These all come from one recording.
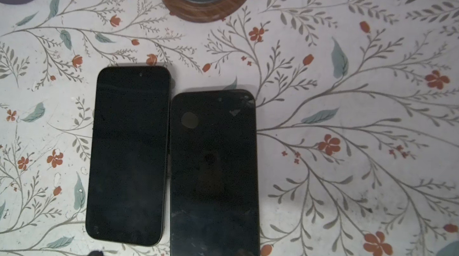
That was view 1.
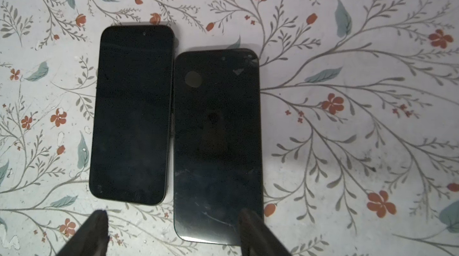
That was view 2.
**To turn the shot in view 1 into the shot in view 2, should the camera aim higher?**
No.

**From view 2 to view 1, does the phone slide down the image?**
Yes.

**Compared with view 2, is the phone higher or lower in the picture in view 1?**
Lower.

